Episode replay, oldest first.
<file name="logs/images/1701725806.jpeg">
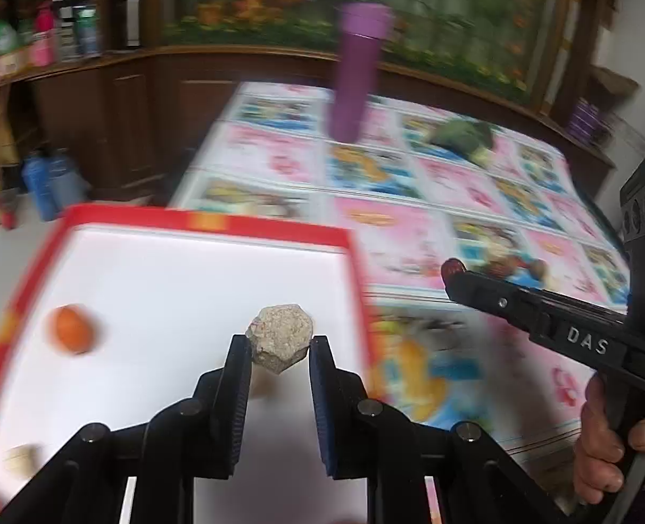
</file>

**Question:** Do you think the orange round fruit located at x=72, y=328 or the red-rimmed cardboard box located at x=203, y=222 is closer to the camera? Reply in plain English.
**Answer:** The orange round fruit, I think.

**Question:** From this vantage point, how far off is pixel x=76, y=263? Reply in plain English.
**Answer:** About 0.218m.

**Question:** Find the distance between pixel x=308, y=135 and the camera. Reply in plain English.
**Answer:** That's 0.479m.

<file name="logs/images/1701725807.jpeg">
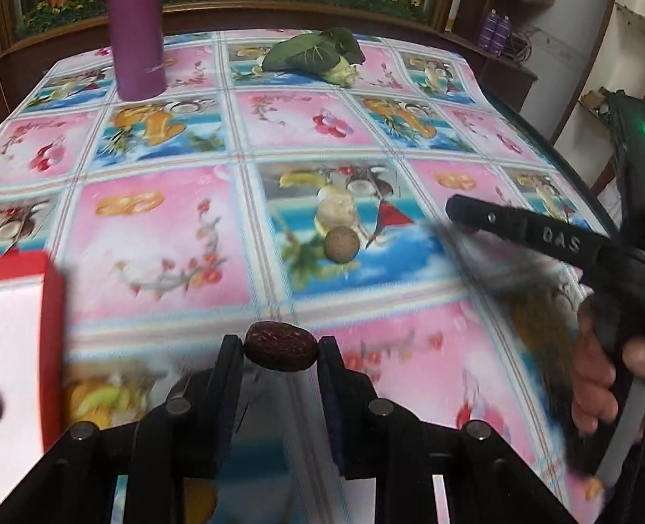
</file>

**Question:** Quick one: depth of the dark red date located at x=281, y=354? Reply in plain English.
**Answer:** Somewhere near 0.115m.

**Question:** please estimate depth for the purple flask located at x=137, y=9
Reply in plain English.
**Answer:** Roughly 0.218m.

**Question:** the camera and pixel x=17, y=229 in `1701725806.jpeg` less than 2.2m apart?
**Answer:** yes

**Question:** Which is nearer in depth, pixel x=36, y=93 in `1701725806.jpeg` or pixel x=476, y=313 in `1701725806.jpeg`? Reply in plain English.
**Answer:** pixel x=476, y=313 in `1701725806.jpeg`

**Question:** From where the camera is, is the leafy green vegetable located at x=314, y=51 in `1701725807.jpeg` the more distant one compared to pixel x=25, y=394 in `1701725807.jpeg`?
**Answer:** yes

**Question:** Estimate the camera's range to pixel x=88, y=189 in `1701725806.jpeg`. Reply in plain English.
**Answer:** Close to 1.253m.

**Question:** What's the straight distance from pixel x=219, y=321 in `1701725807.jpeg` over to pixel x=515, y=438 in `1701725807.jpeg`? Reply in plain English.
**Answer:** Roughly 0.191m.

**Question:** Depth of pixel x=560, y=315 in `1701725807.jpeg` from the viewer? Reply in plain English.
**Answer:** It's roughly 0.221m from the lens.

